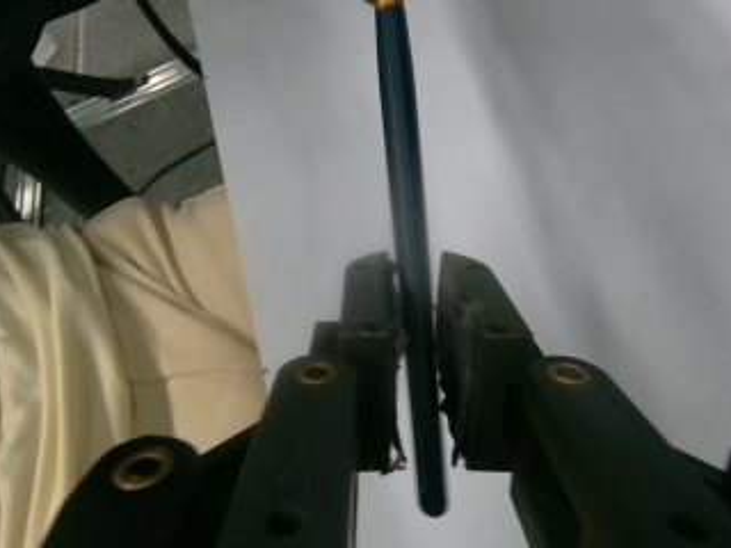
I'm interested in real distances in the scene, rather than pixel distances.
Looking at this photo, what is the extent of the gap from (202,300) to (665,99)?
0.912 ft

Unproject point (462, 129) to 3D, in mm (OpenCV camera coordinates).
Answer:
(49, -73, 249)

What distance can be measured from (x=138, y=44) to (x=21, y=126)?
126.6 centimetres

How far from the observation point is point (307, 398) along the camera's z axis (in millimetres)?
66

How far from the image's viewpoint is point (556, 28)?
0.829 feet

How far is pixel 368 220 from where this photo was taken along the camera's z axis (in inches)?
9.71

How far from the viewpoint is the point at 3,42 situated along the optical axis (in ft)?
0.975

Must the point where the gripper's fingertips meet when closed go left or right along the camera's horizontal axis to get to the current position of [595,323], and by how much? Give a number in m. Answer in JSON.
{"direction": "right", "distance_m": 0.084}

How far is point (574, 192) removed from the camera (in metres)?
0.220

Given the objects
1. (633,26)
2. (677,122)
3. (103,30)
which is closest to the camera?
(677,122)

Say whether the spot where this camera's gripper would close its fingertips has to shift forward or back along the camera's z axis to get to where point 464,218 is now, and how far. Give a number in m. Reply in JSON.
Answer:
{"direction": "forward", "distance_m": 0.119}

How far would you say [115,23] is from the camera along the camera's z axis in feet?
5.023

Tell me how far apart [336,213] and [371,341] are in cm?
18.4

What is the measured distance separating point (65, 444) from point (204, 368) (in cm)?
7.8

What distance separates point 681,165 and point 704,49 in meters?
0.062

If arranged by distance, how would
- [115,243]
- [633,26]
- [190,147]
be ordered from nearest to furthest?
[633,26] < [115,243] < [190,147]

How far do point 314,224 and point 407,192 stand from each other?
16.7cm

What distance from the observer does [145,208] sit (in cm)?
36.6

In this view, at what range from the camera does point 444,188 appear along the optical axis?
0.240 m

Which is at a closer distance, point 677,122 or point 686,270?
point 686,270

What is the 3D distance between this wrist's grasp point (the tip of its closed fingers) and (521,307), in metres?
0.114

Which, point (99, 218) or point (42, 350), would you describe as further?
point (99, 218)

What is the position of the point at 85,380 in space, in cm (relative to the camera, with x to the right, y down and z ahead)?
(-14.5, 5.5, 25.7)

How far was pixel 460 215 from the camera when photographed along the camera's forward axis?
23.3 cm

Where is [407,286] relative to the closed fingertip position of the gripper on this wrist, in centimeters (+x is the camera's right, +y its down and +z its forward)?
(-0.1, -0.4, -1.8)

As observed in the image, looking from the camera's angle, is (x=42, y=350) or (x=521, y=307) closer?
(x=521, y=307)

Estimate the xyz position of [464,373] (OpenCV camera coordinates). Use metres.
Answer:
(0.016, 0.016, 0.078)
